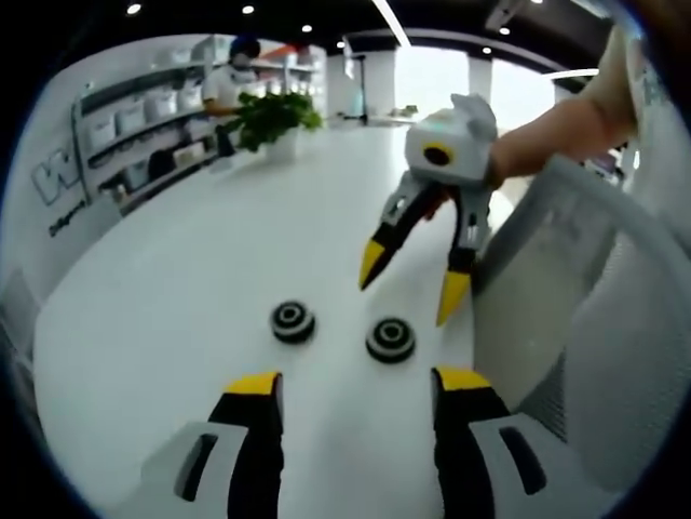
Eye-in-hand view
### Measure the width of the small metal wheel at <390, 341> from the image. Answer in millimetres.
about 41mm

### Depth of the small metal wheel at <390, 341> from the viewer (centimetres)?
about 18cm

